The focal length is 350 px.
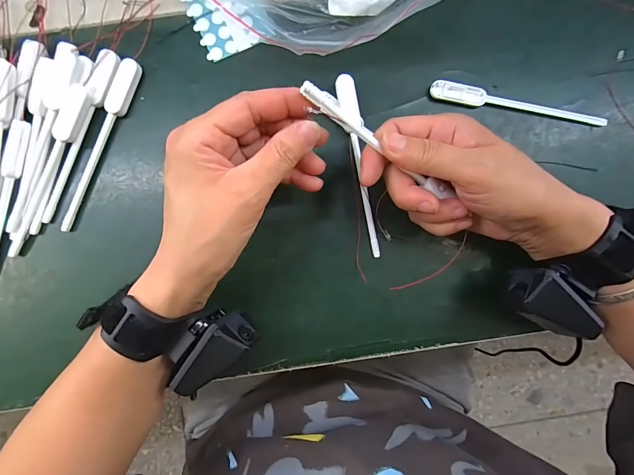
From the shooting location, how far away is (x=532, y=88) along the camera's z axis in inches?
11.27

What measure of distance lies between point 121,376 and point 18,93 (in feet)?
0.76

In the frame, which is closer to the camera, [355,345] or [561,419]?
[355,345]

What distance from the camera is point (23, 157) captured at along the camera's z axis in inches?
10.72

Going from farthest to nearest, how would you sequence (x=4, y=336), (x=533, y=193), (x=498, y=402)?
(x=498, y=402) > (x=4, y=336) > (x=533, y=193)

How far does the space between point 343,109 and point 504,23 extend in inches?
5.99

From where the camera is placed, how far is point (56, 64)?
26.4 centimetres

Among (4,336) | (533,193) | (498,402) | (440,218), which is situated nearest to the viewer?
(533,193)

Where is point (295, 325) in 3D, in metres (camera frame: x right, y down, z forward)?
(-0.017, 0.071, 0.282)

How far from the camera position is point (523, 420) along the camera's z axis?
103.4 cm

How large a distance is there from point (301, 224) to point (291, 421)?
0.722 feet

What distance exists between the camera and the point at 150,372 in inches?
9.18

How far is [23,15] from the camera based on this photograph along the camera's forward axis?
28.0cm

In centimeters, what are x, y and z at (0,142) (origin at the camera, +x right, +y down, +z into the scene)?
(-24.5, -7.4, 27.0)

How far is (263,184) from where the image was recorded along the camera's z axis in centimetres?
19.8

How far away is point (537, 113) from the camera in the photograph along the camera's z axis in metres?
0.29

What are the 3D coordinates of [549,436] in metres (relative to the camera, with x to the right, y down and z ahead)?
(0.684, 0.586, 1.025)

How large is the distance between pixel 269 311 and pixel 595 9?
0.37 metres

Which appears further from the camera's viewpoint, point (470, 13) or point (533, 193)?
point (470, 13)

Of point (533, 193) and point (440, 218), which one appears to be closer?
point (533, 193)

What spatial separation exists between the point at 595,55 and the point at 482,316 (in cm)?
23.4

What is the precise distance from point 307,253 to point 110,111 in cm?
19.3

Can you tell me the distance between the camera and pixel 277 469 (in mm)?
261
